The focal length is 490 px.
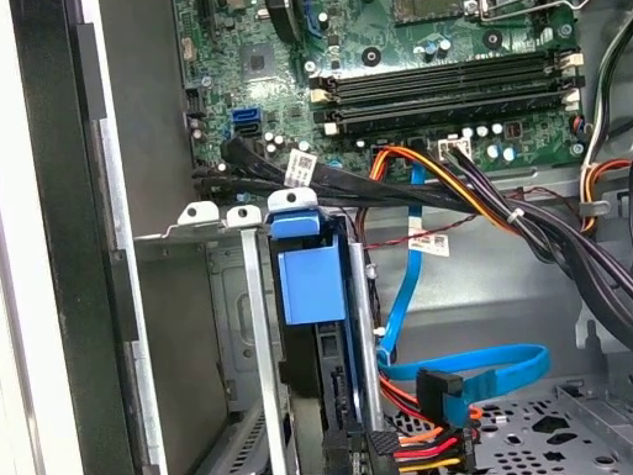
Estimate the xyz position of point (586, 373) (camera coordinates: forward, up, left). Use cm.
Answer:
(31.5, -9.0, -18.0)

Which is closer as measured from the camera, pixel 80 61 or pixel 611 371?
pixel 80 61

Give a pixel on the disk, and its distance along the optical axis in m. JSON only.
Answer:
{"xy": [307, 286], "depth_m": 0.173}

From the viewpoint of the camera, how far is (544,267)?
319 mm

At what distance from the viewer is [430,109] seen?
29.4 centimetres

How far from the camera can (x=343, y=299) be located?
0.173 metres

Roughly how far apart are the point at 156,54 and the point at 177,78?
0.033 meters

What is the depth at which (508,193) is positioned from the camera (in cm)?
30.9

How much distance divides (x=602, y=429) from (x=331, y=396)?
0.162 m

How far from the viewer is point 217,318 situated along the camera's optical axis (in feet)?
1.089

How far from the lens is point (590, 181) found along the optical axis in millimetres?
283

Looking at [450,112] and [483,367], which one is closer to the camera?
[483,367]

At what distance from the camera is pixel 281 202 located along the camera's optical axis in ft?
0.564

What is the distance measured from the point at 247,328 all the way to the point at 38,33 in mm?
215

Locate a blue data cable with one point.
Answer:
(479,379)

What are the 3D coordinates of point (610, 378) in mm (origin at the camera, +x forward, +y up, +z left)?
(301, -89, -187)

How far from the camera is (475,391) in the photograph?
0.596ft

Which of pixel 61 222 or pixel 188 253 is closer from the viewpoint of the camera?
pixel 61 222

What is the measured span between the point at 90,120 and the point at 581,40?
292 millimetres
